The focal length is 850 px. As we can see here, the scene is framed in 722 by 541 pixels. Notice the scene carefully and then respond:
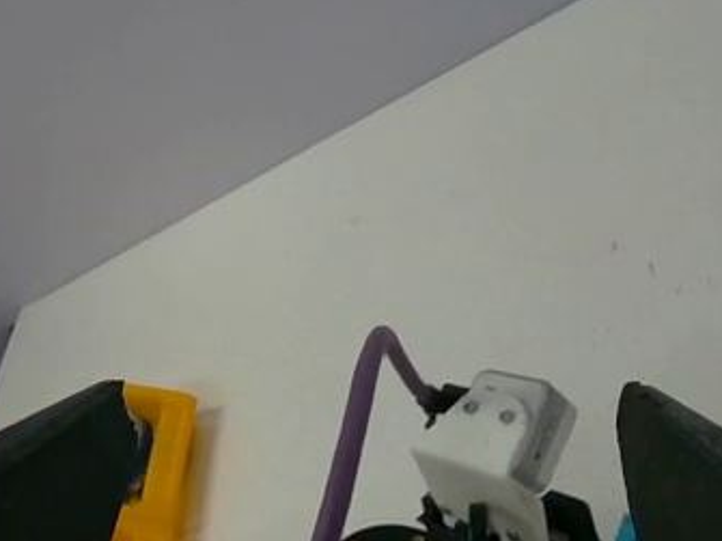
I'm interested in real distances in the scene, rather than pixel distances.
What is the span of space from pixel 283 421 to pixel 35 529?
59.0 cm

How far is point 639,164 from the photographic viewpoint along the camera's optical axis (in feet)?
2.002

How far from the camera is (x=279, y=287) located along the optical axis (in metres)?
0.808

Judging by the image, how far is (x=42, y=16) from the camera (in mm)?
805

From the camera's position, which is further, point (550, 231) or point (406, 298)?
point (406, 298)

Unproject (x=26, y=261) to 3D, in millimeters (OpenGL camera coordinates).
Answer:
(-416, 10, -1076)

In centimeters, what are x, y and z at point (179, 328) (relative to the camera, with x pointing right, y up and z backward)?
(-18.4, -6.0, -87.5)

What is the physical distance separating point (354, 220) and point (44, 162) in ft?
1.253

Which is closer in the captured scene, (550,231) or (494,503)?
(494,503)

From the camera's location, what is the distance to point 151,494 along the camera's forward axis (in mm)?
681

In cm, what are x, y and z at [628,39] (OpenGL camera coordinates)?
(22.1, 19.1, -69.4)

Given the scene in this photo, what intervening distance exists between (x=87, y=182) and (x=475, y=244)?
502mm

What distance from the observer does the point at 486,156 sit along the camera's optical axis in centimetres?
72.4

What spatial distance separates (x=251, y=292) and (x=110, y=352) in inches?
8.24

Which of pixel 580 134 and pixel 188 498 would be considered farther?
pixel 188 498

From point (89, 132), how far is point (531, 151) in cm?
48.3

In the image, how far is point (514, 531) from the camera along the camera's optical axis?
0.338 metres

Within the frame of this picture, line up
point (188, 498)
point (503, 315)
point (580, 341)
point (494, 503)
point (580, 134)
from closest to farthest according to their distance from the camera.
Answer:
point (494, 503) < point (580, 341) < point (503, 315) < point (580, 134) < point (188, 498)

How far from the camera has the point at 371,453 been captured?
61.4 centimetres

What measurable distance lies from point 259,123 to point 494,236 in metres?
0.335

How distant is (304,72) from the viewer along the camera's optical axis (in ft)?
2.762

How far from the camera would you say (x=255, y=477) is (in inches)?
26.76

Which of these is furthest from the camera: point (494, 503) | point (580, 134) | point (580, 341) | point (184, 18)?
point (184, 18)
